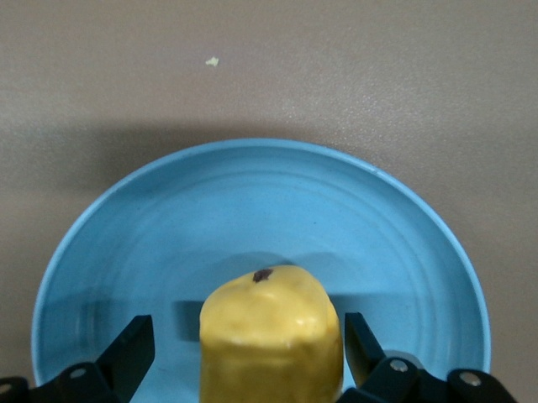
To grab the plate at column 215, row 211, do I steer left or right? left
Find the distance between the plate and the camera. around 14.2cm
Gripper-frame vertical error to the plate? up: 5.8cm
